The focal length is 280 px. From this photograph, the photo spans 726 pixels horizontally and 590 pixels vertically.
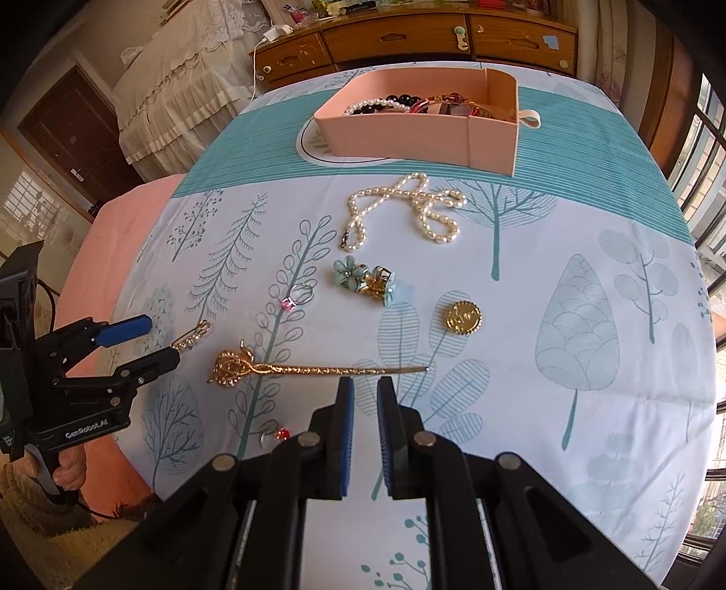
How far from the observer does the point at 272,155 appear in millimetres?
278

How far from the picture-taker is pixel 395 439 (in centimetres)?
7.9

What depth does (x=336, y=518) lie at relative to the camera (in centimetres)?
12.2

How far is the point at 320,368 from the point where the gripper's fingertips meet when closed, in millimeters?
41

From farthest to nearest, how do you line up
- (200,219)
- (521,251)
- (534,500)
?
1. (200,219)
2. (521,251)
3. (534,500)

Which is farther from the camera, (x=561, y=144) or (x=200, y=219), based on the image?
(x=200, y=219)

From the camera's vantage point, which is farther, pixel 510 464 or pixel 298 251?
pixel 298 251

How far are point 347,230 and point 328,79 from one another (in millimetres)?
399

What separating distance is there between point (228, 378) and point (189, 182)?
1.152ft

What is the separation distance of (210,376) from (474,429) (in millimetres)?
180

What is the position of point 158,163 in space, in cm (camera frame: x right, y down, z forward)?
(-139.9, -101.7, 128.7)

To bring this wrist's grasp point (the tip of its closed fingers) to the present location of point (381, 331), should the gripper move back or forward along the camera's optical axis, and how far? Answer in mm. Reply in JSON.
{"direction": "forward", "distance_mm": 29}

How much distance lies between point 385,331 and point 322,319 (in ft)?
0.135

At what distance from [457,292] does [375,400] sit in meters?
0.076

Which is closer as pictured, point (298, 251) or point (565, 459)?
point (565, 459)

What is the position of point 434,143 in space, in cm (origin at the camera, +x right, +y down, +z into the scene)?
(5.4, -13.2, 18.3)

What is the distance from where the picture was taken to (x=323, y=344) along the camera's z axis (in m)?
0.164

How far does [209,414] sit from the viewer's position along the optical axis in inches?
6.65

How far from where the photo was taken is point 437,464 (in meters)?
0.066

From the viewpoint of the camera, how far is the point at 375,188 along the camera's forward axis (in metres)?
0.196

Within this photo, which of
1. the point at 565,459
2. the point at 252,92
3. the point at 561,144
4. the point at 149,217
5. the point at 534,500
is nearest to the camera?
the point at 534,500

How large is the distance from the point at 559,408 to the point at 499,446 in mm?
38

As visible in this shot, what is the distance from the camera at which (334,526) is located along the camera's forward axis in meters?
0.120

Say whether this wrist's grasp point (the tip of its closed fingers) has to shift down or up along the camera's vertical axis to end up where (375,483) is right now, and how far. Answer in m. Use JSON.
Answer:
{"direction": "down", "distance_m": 0.053}

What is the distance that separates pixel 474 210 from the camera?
17.2 centimetres

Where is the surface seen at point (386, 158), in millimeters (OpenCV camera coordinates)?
(20, -137, 218)

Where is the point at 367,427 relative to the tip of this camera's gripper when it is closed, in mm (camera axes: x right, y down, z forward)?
(1, 24, 10)
